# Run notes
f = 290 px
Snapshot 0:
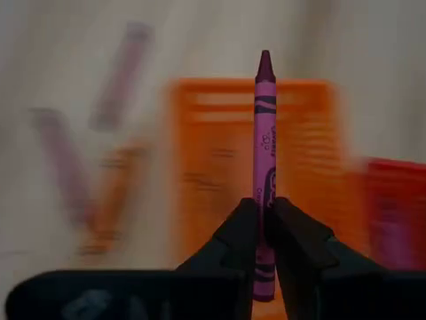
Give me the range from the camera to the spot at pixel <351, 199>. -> approximately 18.6 cm
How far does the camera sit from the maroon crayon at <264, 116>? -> approximately 10.2 cm
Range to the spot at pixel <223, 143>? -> approximately 23.1 cm
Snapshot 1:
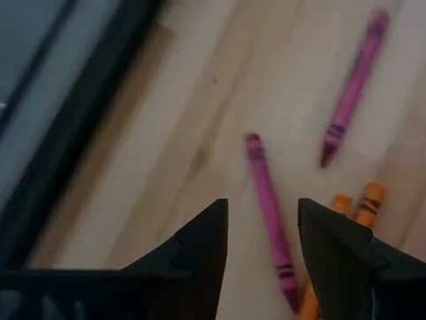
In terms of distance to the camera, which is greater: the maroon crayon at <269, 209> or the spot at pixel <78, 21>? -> the spot at pixel <78, 21>
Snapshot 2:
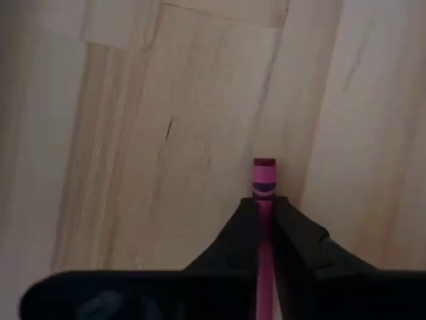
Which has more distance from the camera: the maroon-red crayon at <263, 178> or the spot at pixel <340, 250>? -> the maroon-red crayon at <263, 178>
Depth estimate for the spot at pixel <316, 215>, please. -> approximately 9.9 cm
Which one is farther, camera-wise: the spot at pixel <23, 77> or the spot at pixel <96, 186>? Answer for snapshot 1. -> the spot at pixel <23, 77>
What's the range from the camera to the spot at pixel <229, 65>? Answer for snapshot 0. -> approximately 24.9 cm
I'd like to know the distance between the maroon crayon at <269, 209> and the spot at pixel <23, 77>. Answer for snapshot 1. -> approximately 18.6 cm
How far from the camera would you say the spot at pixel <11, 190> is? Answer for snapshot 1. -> approximately 16.7 cm
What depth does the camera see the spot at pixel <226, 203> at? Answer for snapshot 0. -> approximately 22.1 cm
